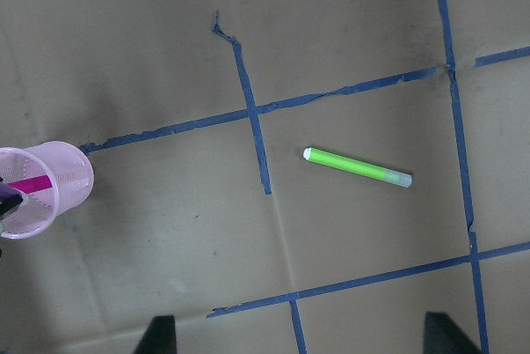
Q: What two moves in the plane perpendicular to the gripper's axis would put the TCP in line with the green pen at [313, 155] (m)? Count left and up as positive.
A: -0.041, 0.052
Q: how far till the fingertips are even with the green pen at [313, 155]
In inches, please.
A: 12.8
